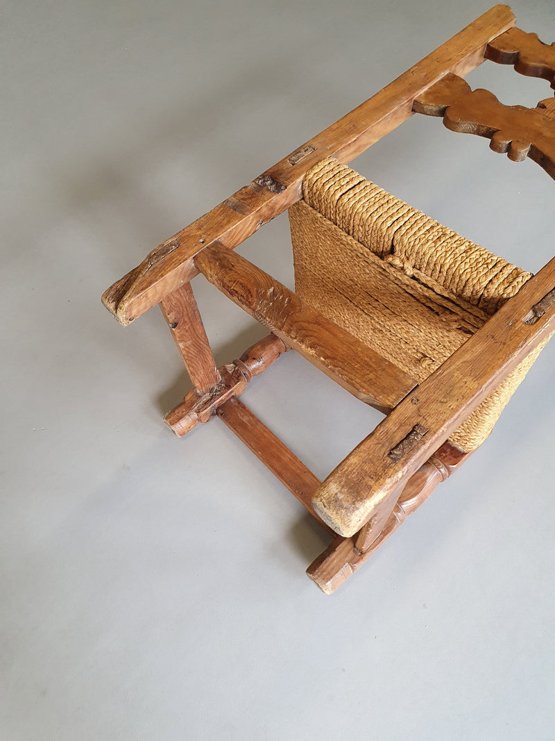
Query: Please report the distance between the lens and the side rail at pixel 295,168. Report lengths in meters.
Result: 1.34
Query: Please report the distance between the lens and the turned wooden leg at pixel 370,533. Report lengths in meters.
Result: 1.31
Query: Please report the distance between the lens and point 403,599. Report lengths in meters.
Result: 1.43
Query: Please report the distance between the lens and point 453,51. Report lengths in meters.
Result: 1.45
